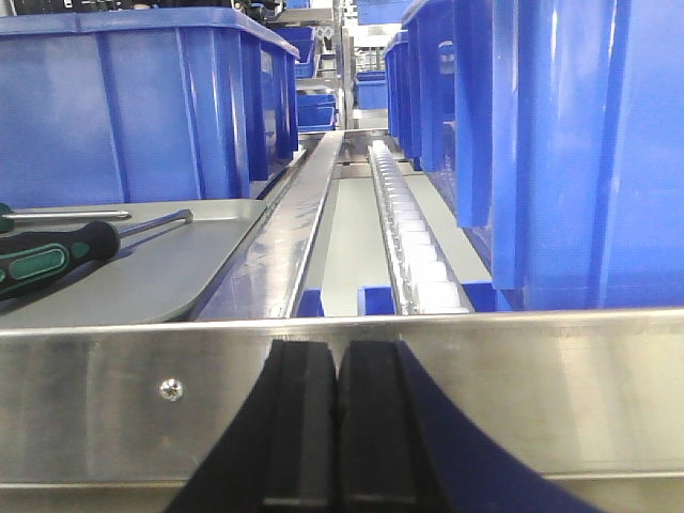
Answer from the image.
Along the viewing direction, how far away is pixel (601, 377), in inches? 7.3 inches
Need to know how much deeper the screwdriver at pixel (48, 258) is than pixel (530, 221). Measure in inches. 2.0 inches
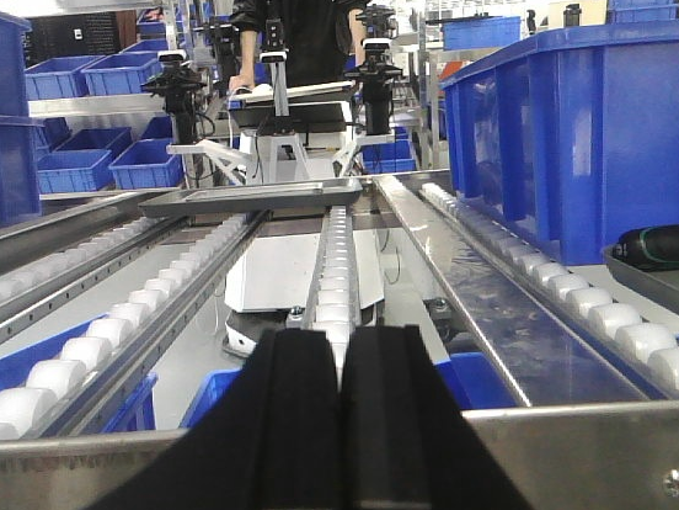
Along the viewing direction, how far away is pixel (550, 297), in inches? 16.8 inches
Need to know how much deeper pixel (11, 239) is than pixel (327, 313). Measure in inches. 13.4 inches
